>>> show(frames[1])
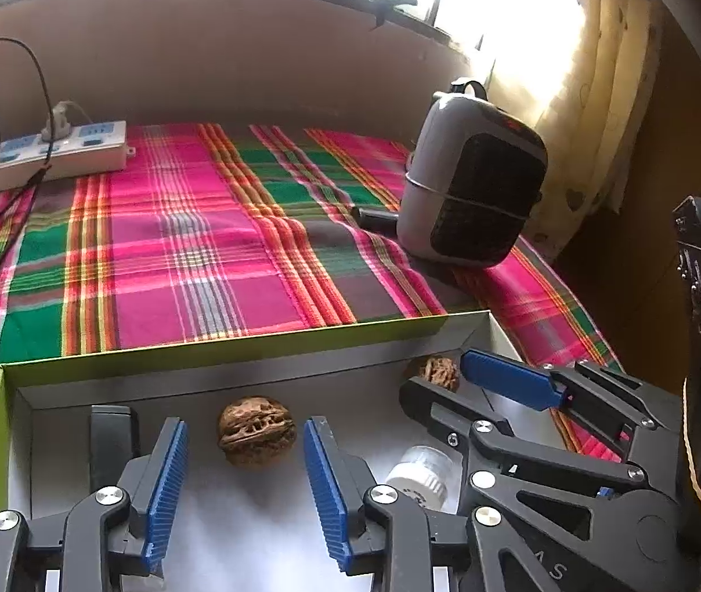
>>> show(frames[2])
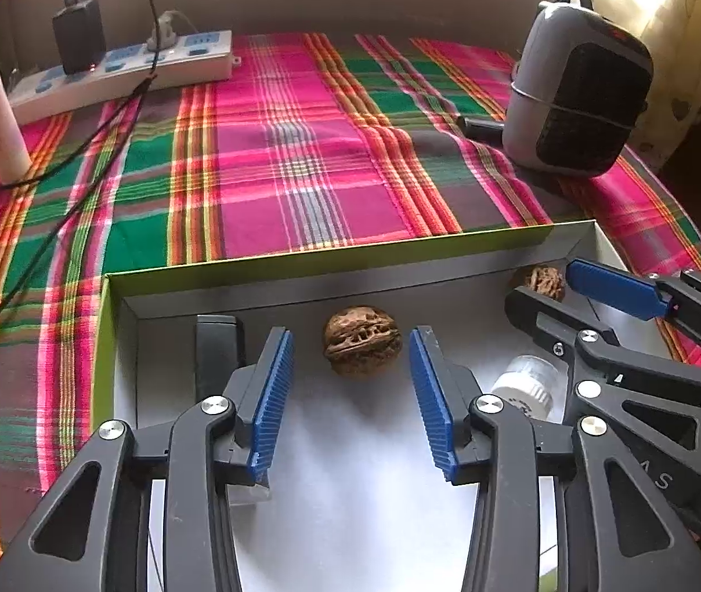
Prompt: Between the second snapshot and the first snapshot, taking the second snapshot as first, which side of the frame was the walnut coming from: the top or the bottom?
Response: the top

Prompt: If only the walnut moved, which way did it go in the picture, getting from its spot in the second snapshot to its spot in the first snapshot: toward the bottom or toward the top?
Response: toward the bottom

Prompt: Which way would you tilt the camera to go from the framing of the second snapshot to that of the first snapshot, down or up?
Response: up

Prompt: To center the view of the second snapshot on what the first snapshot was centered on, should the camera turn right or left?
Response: right

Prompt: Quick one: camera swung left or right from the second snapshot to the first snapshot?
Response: right

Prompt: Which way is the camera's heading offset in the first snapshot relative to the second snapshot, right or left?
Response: right

